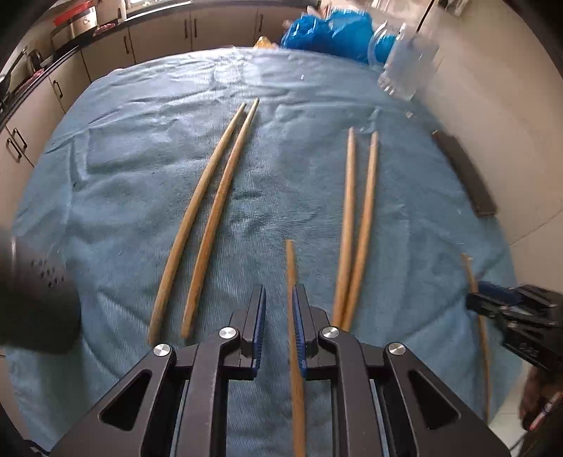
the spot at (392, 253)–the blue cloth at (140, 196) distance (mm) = 212
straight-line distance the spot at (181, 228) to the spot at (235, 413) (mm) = 129
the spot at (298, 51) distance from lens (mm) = 324
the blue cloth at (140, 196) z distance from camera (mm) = 148
